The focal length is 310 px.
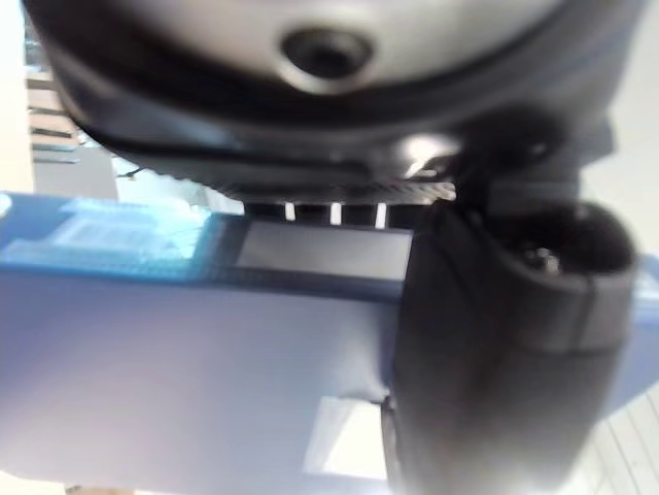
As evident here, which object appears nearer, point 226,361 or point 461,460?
point 461,460

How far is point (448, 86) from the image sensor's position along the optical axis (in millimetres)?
44

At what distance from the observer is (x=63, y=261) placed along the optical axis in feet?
0.247

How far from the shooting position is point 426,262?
0.208 feet

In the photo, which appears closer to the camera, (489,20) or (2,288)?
(489,20)

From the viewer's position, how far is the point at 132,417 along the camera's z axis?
105mm

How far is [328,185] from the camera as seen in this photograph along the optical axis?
63mm

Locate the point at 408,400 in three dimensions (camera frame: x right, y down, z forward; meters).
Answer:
(0.016, 0.032, 0.074)

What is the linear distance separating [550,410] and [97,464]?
0.530 ft

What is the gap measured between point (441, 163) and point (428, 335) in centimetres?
3.5

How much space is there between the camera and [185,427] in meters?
0.108

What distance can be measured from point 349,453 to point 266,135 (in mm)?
117

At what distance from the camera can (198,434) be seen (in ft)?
0.364

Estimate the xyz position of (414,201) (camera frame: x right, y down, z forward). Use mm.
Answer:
(17, -15, 73)

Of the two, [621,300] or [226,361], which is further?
[226,361]

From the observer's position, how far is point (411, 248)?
0.068 metres

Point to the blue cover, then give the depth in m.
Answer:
(154, 341), 0.085 m
